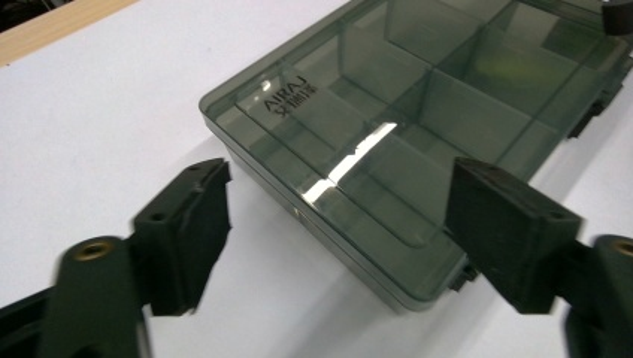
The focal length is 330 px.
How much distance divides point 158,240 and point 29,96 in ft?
0.85

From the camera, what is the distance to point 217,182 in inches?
3.47

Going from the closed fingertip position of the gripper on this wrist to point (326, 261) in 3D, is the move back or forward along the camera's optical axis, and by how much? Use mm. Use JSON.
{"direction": "forward", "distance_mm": 48}

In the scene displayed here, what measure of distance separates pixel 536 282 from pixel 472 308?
86 millimetres

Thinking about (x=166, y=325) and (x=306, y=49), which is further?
(x=306, y=49)

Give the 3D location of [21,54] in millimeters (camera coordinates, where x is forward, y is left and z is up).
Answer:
(299, 273, 116)

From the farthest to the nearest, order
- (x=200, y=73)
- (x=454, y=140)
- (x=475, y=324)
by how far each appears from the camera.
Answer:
1. (x=200, y=73)
2. (x=454, y=140)
3. (x=475, y=324)

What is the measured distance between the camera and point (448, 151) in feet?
0.61

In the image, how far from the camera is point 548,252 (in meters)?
0.07

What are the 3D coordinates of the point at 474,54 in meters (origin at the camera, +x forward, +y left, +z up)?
(0.193, -0.094, 0.075)

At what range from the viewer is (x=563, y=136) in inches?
5.37

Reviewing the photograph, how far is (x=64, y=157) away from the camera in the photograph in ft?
0.67

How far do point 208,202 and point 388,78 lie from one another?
14.6cm

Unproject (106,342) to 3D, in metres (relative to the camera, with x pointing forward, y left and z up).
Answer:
(0.046, 0.030, -0.024)

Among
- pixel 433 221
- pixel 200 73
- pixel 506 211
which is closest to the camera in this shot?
pixel 506 211

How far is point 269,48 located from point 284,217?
0.14 m

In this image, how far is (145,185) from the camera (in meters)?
0.19

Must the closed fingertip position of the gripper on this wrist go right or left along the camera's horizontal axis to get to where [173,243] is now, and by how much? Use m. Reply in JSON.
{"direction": "left", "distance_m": 0.039}

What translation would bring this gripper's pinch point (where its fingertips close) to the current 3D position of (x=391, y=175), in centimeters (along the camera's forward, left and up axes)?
(5.2, -2.8, 0.4)

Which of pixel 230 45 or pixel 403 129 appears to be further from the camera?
pixel 230 45

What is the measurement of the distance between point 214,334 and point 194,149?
0.11m

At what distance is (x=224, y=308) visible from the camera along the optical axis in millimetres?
151

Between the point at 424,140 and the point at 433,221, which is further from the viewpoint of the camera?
the point at 424,140

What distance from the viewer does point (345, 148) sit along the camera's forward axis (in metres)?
0.14

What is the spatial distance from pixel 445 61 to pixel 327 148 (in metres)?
0.09

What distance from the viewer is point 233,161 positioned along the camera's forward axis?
19.5 centimetres

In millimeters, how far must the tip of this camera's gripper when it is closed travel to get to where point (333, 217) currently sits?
17
